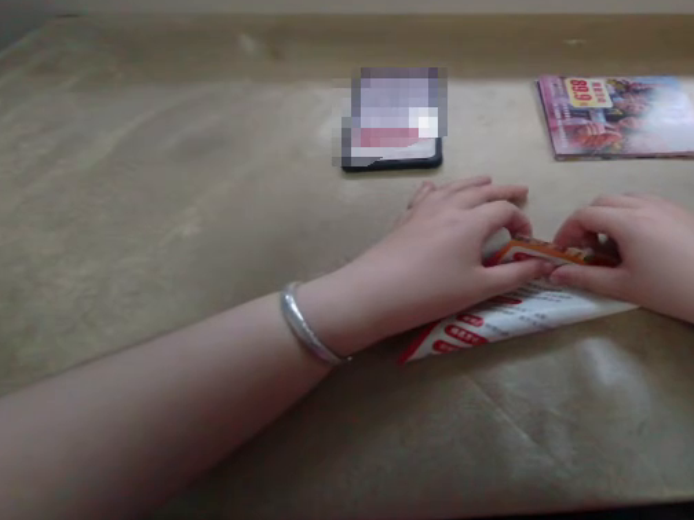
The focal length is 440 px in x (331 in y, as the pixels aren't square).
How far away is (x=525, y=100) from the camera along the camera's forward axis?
353 mm

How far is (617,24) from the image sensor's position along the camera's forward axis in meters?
0.40

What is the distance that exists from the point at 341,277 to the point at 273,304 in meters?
0.03

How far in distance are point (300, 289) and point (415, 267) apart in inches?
2.12

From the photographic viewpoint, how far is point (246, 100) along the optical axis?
0.43 m

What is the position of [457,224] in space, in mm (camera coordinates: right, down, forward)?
(58, -24, 245)

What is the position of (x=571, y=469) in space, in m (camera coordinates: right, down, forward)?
(0.104, 0.129, 0.220)

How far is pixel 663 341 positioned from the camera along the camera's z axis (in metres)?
0.23

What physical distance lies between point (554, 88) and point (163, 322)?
0.38 metres

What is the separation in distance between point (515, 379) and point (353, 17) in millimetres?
547

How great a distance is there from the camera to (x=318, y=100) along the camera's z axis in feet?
1.33

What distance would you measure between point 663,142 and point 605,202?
0.13 m

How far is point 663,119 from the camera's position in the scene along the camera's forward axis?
11.84 inches

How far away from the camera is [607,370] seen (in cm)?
23.2

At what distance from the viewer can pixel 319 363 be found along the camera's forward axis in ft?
0.77

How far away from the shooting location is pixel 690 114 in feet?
0.97

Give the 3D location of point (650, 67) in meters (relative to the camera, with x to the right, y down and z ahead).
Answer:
(0.291, -0.250, 0.337)
